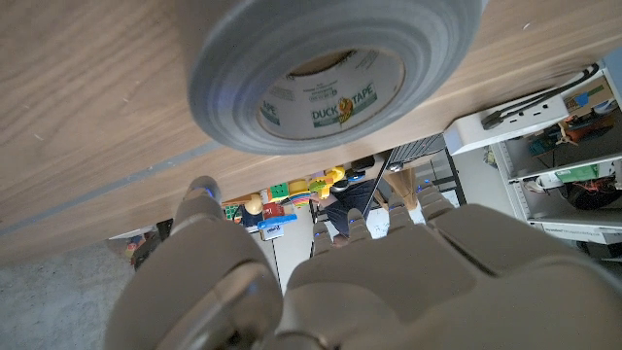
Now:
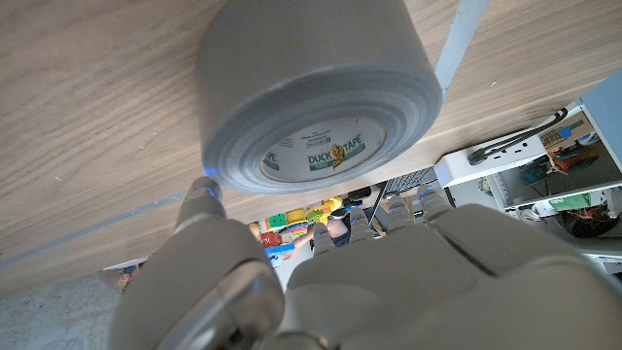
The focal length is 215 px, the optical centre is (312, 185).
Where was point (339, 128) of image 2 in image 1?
[347, 78]
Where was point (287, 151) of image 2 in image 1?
[288, 104]
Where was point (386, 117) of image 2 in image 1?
[407, 47]
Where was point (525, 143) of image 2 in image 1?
[545, 105]
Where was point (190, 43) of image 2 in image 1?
out of view
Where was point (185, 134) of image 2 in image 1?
[173, 84]
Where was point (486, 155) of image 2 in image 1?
[502, 118]
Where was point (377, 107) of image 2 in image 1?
[400, 31]
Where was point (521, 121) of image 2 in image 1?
[544, 79]
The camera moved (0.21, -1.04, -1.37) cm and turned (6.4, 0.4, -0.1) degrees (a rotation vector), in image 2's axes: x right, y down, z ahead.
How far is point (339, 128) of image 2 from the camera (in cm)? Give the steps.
Same point in image 1: (347, 78)
Lens distortion: small, but non-square pixels can throw off triangulation
Depth by eye ≈ 17.7 cm
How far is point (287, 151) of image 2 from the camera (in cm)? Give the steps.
Same point in image 1: (288, 104)
Lens distortion: small, but non-square pixels can throw off triangulation
Depth by eye ≈ 17.3 cm
